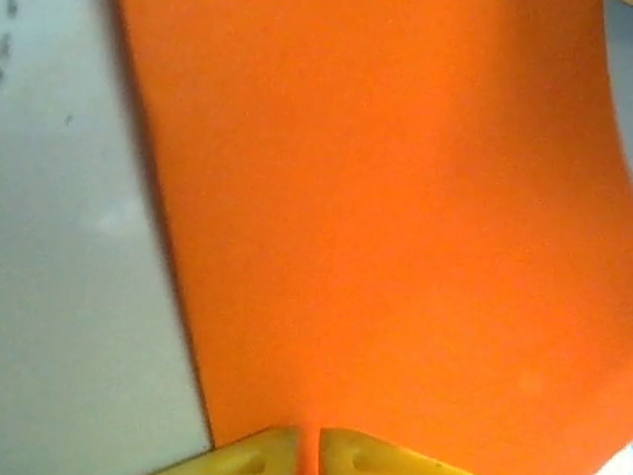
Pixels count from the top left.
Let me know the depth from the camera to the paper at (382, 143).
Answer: 0.091 meters
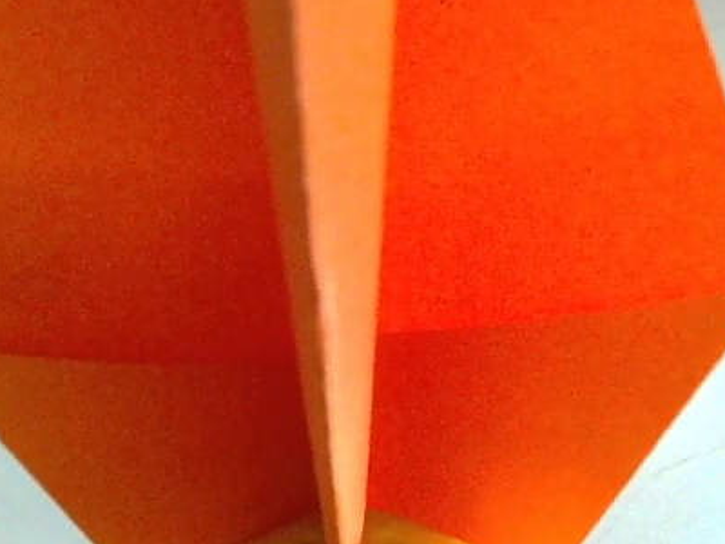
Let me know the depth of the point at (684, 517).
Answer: 0.172 meters
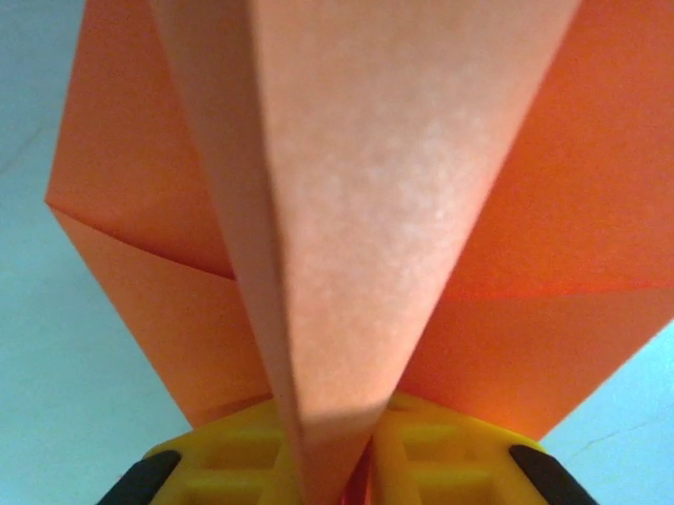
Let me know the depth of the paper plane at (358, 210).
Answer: 0.048 meters
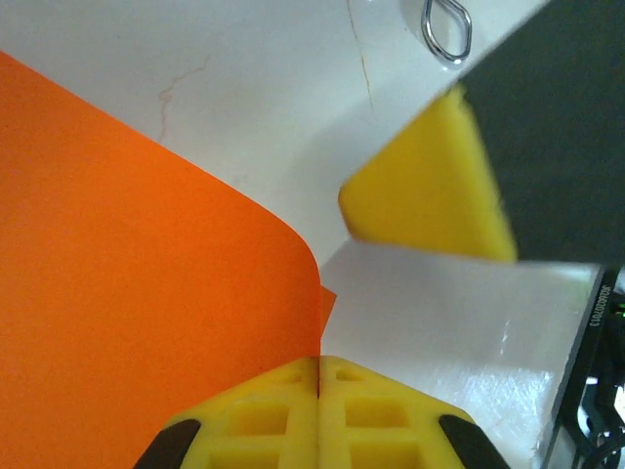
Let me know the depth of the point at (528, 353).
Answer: 0.237 meters
